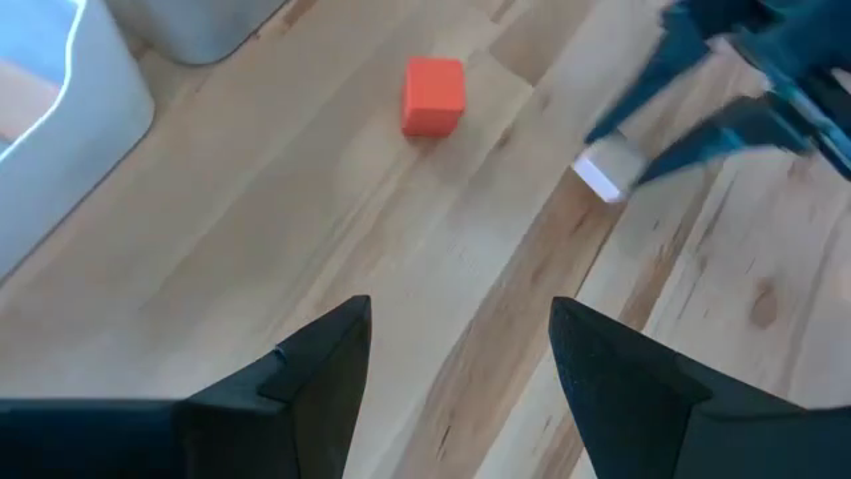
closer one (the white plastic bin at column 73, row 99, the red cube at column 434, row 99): the white plastic bin
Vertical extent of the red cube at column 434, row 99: 3.2 centimeters
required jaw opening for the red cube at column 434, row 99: 3.2 centimeters
